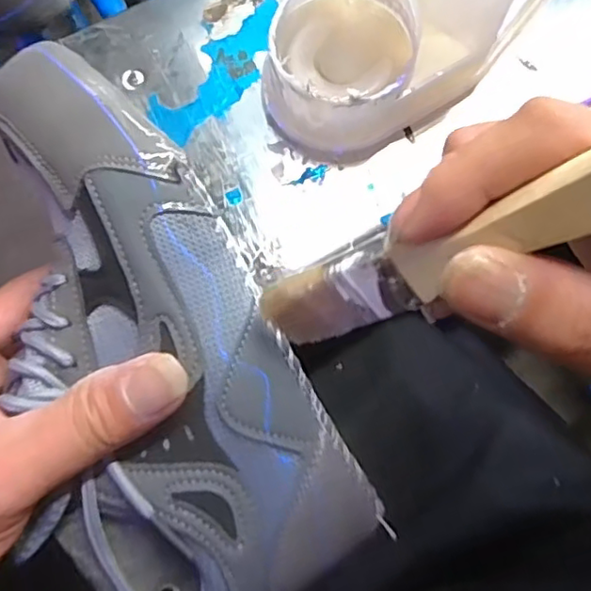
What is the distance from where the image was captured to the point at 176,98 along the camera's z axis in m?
0.389

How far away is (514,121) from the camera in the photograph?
149 mm

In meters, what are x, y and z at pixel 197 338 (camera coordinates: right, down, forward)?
(-0.036, 0.013, 0.236)

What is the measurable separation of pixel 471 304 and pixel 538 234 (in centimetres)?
2.5

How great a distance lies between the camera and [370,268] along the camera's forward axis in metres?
0.189

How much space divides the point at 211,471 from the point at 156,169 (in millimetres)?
114

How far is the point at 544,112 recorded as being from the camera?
0.479ft

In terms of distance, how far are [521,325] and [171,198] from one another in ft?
0.437

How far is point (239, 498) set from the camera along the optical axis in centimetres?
24.5

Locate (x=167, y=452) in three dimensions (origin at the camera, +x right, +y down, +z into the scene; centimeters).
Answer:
(-4.7, 5.4, 24.5)

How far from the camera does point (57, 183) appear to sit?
0.233 metres

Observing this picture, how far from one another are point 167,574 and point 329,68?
290 mm

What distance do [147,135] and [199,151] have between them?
158 mm

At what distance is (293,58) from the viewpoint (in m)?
0.350

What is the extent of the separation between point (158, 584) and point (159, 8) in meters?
0.342

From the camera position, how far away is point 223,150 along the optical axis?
0.385 m

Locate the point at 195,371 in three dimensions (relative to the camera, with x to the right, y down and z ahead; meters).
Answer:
(-0.037, 0.025, 0.237)

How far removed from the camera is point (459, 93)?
0.382 m
